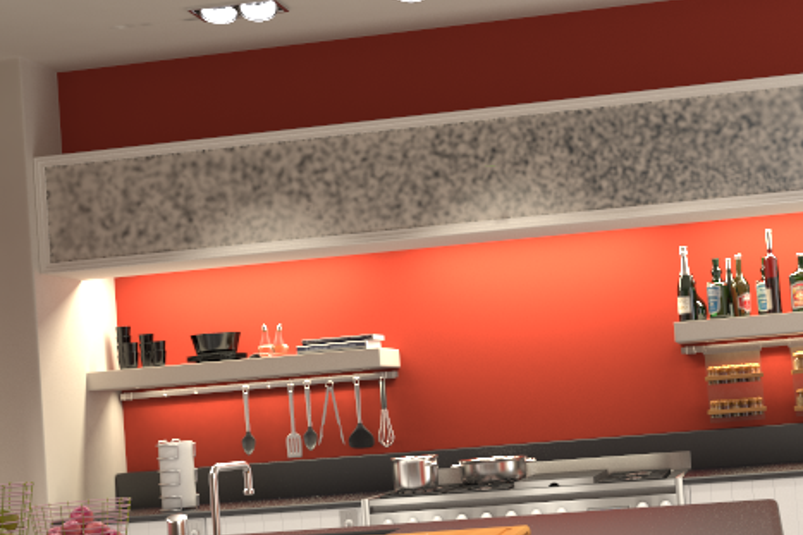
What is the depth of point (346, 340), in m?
6.91
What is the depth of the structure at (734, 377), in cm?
673.1
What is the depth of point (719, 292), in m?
6.51
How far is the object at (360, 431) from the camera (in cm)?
706.6
